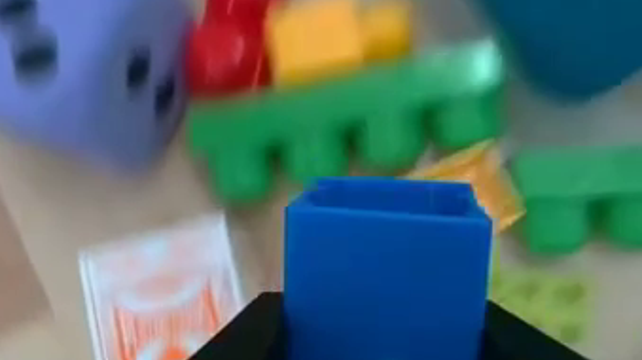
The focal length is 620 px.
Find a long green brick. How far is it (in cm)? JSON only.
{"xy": [421, 99], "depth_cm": 23.8}
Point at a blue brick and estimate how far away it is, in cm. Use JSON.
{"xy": [387, 235], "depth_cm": 9.2}
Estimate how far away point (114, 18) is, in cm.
21.1
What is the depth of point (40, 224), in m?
0.286
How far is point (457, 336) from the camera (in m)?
0.092
